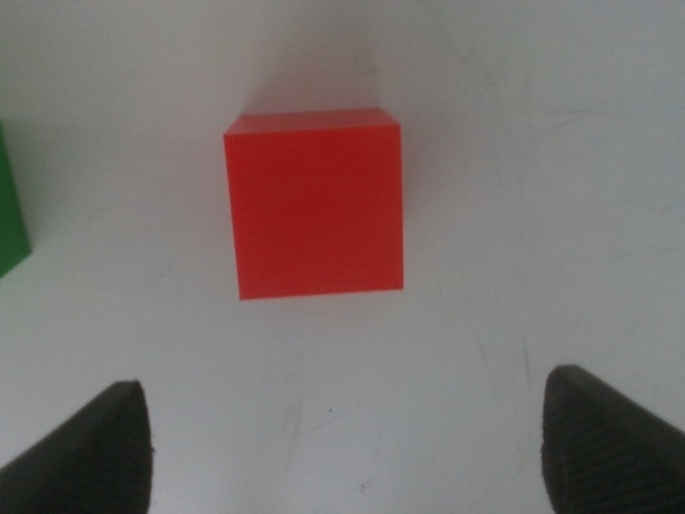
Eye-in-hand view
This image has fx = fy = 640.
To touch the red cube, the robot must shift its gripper 9 mm left, 30 mm up and 72 mm forward.
